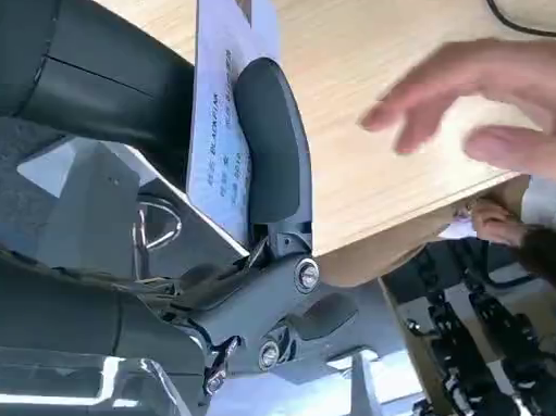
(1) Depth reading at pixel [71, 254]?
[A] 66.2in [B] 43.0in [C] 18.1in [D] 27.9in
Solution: B
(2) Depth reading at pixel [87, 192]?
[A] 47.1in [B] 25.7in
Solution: A
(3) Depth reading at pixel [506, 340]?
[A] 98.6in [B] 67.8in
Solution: B
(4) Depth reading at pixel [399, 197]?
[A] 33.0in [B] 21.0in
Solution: B
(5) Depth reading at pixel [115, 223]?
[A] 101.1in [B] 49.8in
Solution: B
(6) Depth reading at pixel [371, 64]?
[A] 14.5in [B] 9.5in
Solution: A
